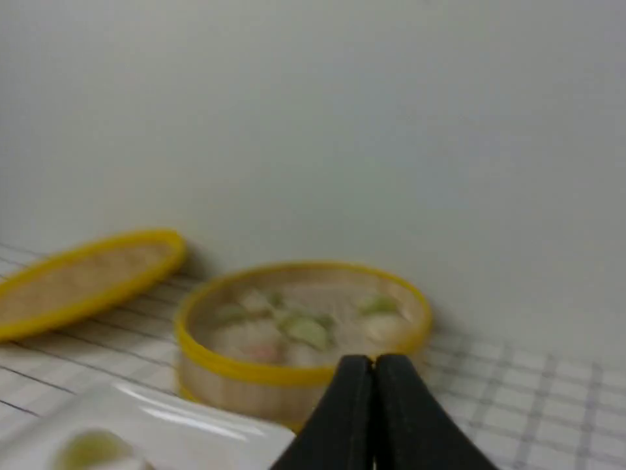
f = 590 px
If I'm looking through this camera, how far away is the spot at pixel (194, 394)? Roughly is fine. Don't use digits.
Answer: fifty-two centimetres
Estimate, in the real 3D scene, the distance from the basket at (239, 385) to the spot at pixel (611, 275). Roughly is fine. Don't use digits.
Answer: thirty-six centimetres
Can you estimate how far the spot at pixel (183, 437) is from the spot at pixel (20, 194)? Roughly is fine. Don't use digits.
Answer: forty-nine centimetres
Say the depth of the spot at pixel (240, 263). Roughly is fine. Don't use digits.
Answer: seventy-one centimetres
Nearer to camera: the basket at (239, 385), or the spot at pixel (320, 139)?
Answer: the basket at (239, 385)
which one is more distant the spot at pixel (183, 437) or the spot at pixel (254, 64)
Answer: the spot at pixel (254, 64)
